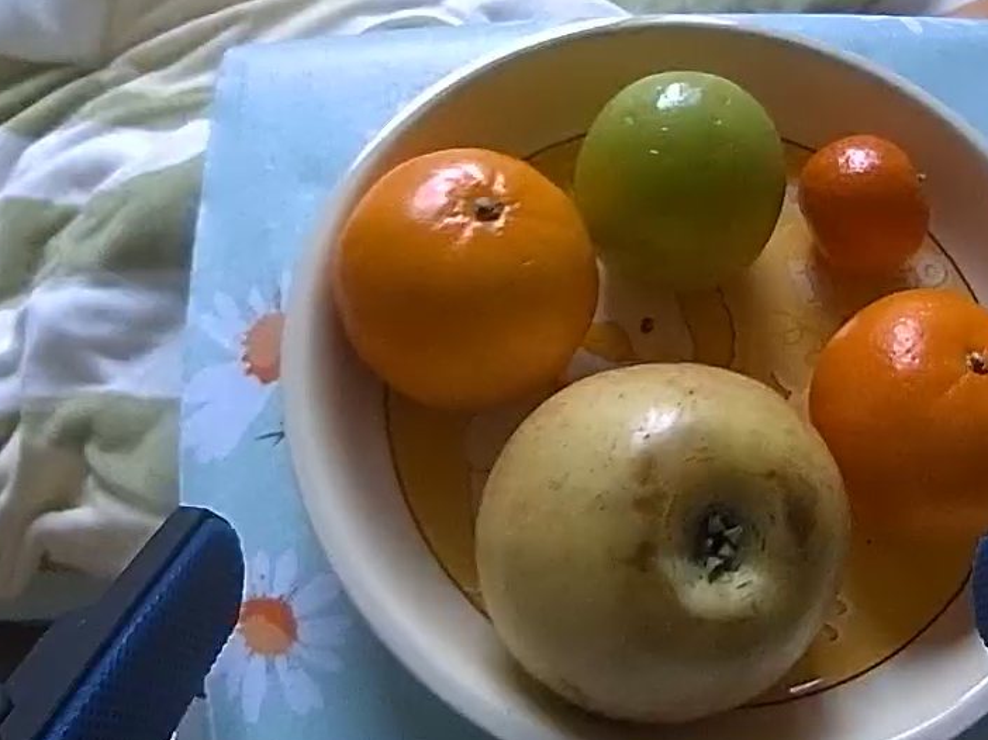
**Question:** Assess: is the green fruit @ [684, 173] too wide for a finger spread of 95 millimeters? Answer in JSON.
**Answer:** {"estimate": false}

**Question:** Quick one: the green apple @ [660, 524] narrower than 100 millimeters? Answer in JSON.
**Answer:** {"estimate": true}

**Question:** Which direction must the green apple be moved, horizontally, to be centred in the photograph? Answer in JSON.
**Answer:** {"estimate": "left"}

**Question:** To be centred horizontally in the shot, must the green fruit @ [684, 173] move to the right or to the left? Answer in JSON.
**Answer:** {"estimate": "left"}

